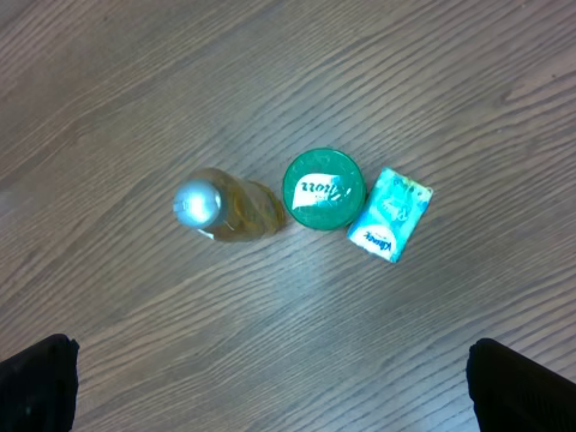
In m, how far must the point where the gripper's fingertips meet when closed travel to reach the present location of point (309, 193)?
0.21

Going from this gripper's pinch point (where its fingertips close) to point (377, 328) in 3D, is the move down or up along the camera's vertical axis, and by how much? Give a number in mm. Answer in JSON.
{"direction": "down", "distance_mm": 74}

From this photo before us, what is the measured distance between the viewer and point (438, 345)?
367mm

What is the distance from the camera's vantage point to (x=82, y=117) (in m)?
0.43

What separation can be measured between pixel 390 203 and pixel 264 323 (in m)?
0.17

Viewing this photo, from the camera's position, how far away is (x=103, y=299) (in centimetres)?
42.7

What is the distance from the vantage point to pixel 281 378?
39.3 cm

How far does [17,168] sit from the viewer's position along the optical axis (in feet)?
1.47

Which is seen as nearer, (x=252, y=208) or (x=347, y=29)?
(x=252, y=208)

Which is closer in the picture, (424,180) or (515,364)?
(515,364)

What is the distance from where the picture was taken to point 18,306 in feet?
1.46

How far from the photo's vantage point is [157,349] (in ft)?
1.36

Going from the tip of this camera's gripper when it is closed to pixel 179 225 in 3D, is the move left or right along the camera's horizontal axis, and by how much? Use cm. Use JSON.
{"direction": "left", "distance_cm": 11.4}

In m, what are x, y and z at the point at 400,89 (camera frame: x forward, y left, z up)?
(0.375, -0.108, 0.122)

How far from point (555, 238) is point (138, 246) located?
1.342 ft

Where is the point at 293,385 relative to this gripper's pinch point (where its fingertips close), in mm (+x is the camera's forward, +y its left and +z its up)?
(295, -7, -136)

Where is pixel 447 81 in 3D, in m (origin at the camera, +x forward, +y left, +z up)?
(0.368, -0.150, 0.128)

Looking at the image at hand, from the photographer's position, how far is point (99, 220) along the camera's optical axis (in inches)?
16.86

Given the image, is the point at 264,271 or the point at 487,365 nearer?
the point at 487,365

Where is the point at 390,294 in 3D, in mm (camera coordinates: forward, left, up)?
(375, -98, -75)

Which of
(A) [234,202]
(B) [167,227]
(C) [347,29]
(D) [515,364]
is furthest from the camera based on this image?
(B) [167,227]

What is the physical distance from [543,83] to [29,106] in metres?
0.54

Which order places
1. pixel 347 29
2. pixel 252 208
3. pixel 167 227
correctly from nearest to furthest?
1. pixel 252 208
2. pixel 347 29
3. pixel 167 227

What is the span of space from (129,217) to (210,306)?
13.2 centimetres

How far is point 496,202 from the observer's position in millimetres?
360

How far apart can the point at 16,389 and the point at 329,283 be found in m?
0.33

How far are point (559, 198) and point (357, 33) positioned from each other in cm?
24.4
